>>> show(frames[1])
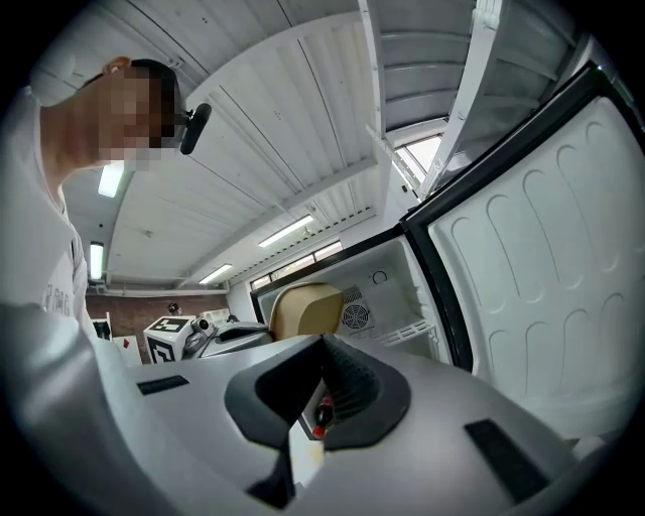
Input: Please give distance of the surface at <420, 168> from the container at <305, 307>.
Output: 5.05 metres.
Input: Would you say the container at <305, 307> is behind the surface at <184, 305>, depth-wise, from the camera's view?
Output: No.
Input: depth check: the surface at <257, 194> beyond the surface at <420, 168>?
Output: No.
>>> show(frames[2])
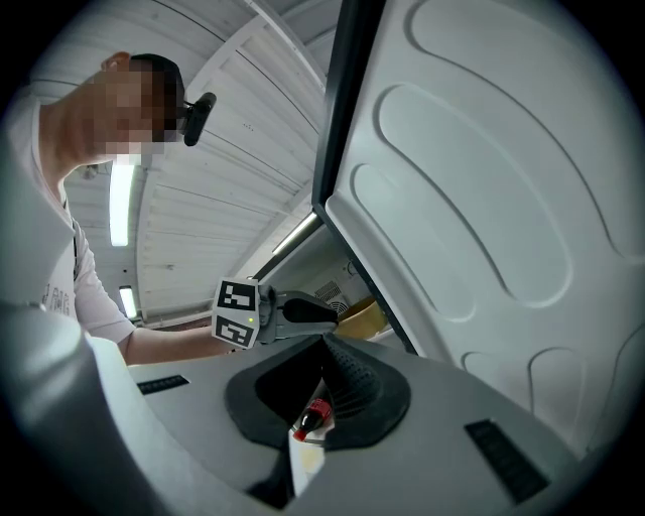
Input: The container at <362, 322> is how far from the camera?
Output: 0.24 metres.
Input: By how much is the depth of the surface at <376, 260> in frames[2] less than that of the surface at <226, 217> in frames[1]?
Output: 2.05 metres.
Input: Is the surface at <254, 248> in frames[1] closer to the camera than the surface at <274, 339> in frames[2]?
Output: No.
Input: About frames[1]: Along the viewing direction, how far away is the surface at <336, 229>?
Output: 3.91 metres.
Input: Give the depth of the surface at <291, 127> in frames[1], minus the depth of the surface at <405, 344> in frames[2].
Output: 1.17 metres.
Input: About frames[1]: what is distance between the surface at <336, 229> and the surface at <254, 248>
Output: 2.06 metres.
